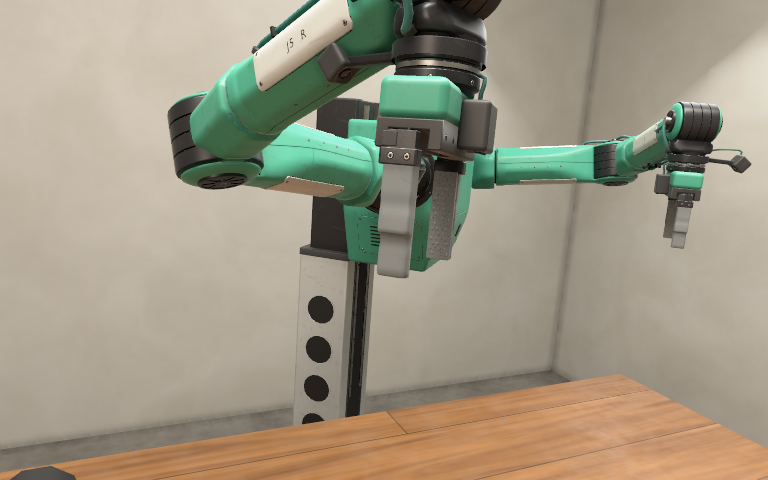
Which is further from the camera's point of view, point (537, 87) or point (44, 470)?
point (537, 87)

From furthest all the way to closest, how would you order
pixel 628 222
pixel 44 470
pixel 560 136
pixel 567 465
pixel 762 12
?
1. pixel 560 136
2. pixel 628 222
3. pixel 762 12
4. pixel 567 465
5. pixel 44 470

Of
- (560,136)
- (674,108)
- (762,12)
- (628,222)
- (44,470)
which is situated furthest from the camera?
(560,136)

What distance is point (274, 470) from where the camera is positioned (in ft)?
2.564

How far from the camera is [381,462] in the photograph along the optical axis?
819mm

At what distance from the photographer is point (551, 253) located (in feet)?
9.989

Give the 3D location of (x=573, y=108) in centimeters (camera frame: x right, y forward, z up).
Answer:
(97.5, 291.4, 67.6)

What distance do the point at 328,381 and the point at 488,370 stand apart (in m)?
1.872

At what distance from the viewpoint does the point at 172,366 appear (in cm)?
230.5

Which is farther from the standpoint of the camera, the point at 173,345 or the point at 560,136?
the point at 560,136

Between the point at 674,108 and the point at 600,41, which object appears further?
the point at 600,41

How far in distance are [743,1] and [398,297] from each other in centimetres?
185.8

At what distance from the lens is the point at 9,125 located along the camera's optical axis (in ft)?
6.277

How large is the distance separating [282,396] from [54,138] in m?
1.383

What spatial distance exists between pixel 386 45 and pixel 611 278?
2.652m

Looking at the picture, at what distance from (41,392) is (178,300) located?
1.913ft

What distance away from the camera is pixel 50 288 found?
206.2 centimetres

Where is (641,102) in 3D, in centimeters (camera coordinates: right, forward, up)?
(119.9, 263.9, 64.0)

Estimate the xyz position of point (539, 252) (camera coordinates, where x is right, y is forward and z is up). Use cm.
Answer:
(82.5, 300.8, -6.6)

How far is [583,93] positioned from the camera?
2.922 meters

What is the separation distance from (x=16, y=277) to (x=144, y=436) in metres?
0.776

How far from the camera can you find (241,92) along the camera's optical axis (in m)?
0.535

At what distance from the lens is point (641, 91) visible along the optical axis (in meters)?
2.638
